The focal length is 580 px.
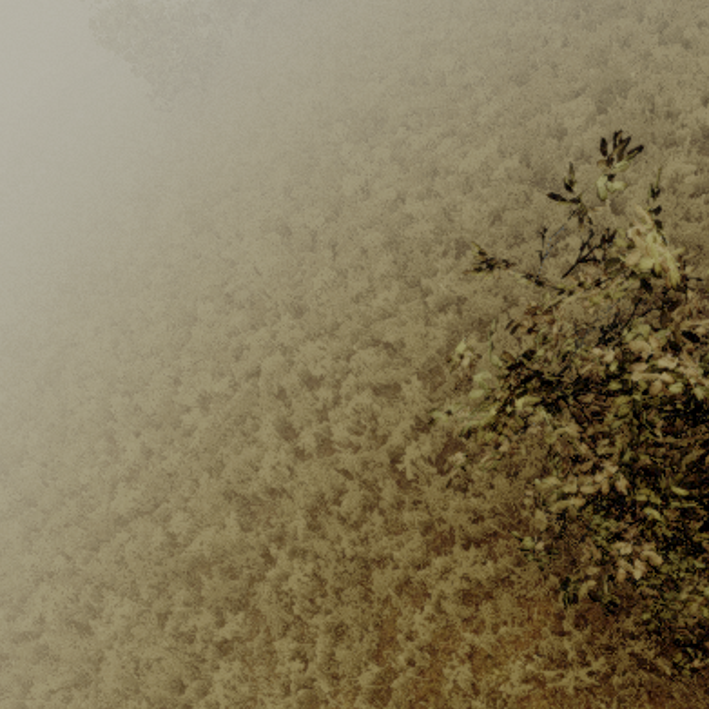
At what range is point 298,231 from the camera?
14218 millimetres

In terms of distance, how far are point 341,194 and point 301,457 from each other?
7299 mm

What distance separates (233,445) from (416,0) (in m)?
18.1

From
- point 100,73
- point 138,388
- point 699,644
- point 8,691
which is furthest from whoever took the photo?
point 100,73

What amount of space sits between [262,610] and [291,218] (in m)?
10.3

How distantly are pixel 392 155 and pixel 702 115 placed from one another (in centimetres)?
675

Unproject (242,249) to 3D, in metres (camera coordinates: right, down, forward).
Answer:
(-3.06, -2.77, 15.69)

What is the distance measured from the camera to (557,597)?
22.2 ft

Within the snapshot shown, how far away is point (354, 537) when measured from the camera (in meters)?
7.96

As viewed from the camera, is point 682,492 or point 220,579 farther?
point 220,579

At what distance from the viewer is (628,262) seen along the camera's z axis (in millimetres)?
2745

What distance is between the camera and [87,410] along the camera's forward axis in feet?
46.2

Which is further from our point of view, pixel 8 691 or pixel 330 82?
pixel 330 82

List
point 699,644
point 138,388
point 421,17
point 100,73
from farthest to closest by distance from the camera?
point 100,73, point 421,17, point 138,388, point 699,644

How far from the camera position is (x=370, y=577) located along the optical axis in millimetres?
7425

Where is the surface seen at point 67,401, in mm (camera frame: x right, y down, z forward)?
(-7171, 1196, 13999)

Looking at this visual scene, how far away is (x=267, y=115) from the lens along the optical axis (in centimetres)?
2035

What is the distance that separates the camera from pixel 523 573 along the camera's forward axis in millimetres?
6491

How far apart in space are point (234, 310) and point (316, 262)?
2.19 meters

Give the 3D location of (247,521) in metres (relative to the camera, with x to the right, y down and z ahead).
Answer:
(-1.84, 2.86, 9.60)

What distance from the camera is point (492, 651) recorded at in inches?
263

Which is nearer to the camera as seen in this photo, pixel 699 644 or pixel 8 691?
pixel 699 644
